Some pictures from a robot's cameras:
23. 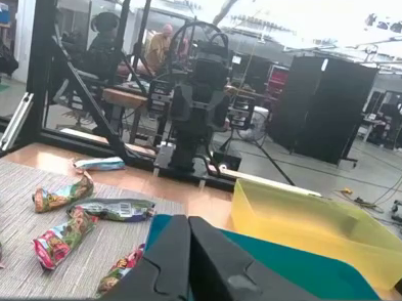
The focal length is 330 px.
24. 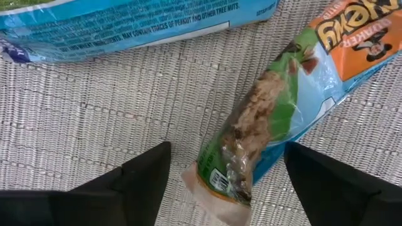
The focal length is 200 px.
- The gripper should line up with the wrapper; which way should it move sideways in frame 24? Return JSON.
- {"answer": "right"}
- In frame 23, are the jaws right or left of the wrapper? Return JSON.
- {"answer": "right"}
